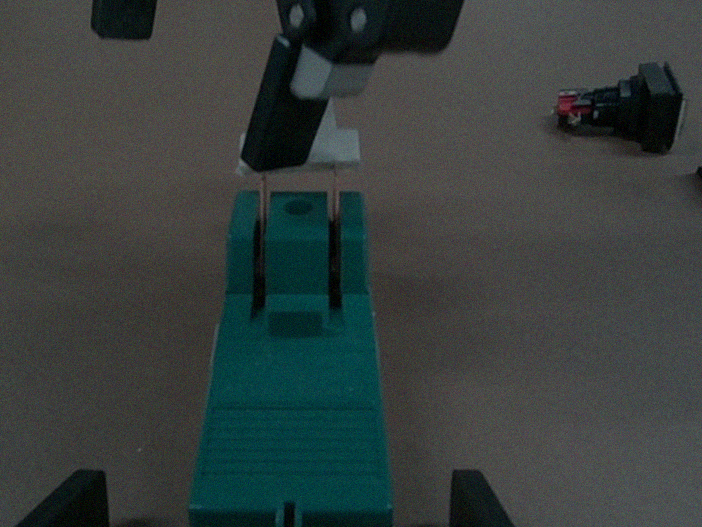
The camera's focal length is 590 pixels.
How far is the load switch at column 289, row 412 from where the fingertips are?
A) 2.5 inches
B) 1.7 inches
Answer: B) 1.7 inches
